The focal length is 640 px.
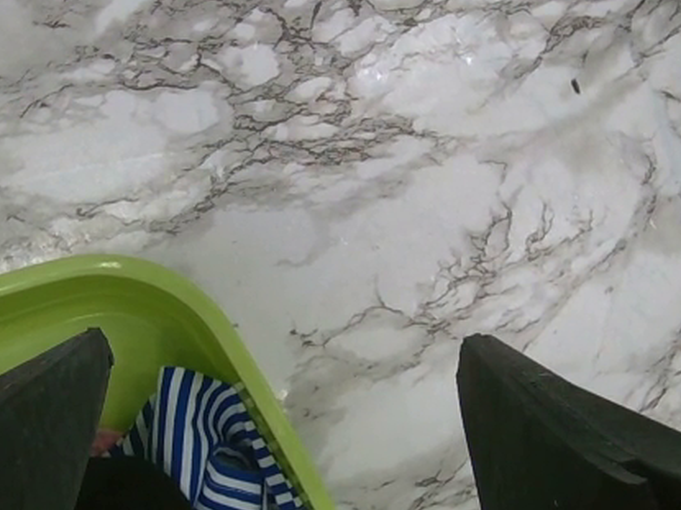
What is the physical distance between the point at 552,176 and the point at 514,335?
9.8 cm

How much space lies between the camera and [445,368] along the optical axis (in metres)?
0.379

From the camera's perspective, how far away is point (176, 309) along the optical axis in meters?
0.288

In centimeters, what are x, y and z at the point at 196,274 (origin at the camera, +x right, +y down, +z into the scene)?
(-7.7, 1.1, 33.9)

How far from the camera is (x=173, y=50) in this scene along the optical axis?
33.1 centimetres

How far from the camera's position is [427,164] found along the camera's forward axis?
0.370m

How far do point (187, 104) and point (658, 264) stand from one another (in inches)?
12.01

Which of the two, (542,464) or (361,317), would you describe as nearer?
(542,464)

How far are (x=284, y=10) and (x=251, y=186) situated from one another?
96 mm

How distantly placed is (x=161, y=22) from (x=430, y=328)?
0.730ft

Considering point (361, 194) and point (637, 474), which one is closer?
point (637, 474)

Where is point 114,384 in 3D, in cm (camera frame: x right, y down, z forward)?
(-11.7, 6.7, 32.4)

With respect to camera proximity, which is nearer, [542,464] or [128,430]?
[542,464]

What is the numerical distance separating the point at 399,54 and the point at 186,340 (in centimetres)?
19.5

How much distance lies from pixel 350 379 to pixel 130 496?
136 millimetres

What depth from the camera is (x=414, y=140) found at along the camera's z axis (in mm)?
368

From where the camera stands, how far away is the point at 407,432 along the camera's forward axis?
374 mm

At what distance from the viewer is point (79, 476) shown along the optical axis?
12.9cm

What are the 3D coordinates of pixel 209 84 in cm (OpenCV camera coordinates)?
(-6.9, -8.9, 33.7)

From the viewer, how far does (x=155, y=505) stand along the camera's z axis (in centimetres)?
27.9

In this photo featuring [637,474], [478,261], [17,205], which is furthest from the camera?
[478,261]

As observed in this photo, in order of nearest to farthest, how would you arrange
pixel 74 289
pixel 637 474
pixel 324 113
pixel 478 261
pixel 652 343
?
pixel 637 474
pixel 74 289
pixel 324 113
pixel 478 261
pixel 652 343

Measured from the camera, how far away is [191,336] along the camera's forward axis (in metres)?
0.319
